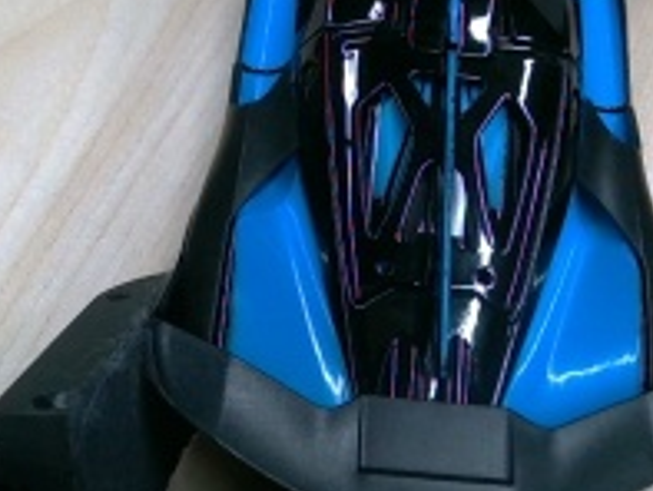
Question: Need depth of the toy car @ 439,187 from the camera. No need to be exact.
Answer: 8 cm

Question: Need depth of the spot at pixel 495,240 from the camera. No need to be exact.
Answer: 8 cm

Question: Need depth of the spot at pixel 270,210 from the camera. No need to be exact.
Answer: 8 cm

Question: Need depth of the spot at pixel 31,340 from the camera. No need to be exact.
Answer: 12 cm

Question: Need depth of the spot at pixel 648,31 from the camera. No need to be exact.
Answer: 15 cm

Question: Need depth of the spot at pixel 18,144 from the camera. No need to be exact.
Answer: 13 cm

